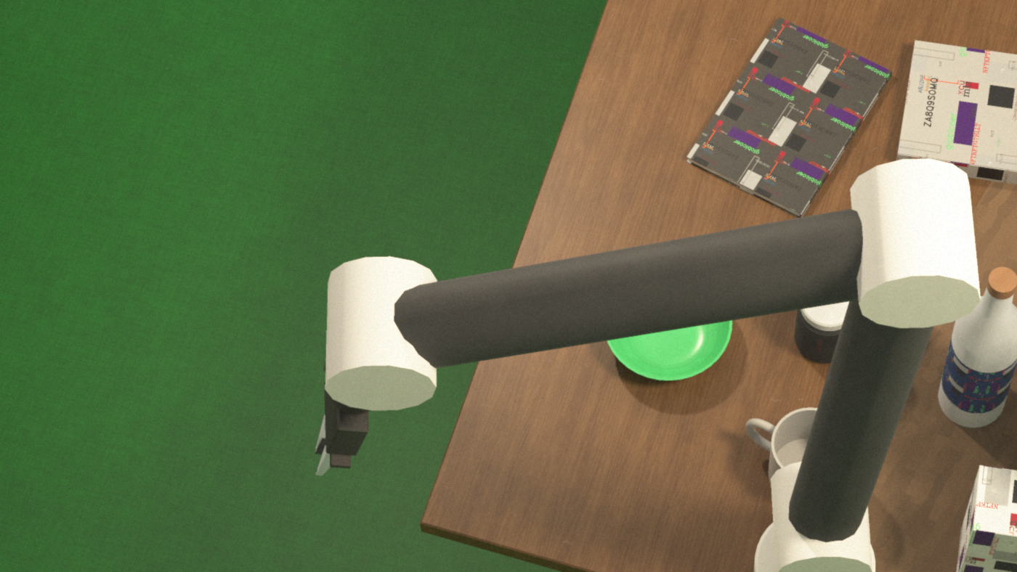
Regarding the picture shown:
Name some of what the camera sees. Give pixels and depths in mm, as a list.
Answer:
- bottle (982, 356): 2850 mm

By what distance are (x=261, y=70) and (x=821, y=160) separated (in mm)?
1189

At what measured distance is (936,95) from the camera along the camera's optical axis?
3.179 m

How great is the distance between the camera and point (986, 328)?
2.826 metres

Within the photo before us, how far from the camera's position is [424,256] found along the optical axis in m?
3.910

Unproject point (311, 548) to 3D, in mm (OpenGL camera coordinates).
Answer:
(-277, -369, -3711)

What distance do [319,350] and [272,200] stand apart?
26.2 centimetres

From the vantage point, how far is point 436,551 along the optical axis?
145.68 inches

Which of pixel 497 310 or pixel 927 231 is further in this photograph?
pixel 497 310

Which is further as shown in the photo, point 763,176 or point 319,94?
point 319,94

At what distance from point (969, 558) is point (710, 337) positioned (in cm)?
42.3

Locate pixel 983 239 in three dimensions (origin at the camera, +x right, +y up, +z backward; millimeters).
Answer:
(562, 55, -3123)

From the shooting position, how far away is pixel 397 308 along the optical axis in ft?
7.848

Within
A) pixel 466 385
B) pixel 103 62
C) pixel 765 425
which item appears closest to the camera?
pixel 765 425

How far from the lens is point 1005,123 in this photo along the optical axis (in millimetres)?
3157

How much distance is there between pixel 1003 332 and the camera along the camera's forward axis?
2.827 meters

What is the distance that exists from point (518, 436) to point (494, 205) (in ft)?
3.117

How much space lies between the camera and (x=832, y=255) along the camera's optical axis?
2.225 m
